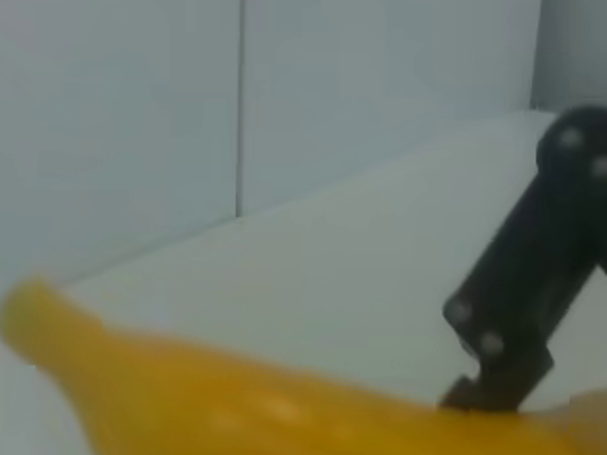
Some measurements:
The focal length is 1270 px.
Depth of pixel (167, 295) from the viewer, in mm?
597 mm.
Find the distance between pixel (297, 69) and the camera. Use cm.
72.3 cm.
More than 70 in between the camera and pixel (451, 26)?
No.
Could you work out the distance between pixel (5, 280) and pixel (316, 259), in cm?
16.8 cm.
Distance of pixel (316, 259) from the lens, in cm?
65.3 cm.
